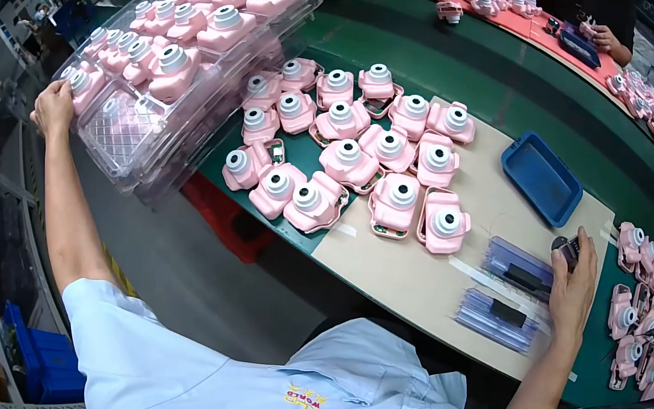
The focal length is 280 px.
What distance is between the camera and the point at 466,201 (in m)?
0.391

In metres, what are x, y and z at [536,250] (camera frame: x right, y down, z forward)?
(0.318, 0.074, 0.344)

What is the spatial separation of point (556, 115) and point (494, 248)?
37.7cm

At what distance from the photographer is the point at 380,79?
0.445m

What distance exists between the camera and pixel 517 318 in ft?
0.965

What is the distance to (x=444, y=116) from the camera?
410 mm

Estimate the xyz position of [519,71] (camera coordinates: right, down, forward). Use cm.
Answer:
(44.0, -30.3, 48.8)

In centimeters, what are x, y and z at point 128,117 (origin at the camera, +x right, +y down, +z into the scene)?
(-26.7, -11.0, 29.7)

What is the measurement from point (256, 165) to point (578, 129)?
26.37 inches

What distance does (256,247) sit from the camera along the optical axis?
107.7cm

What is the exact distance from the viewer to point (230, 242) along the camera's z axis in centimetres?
100.1

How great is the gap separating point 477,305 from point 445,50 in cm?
51.6

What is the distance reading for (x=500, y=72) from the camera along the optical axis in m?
0.487

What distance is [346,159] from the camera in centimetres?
38.2

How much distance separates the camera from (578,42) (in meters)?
0.518
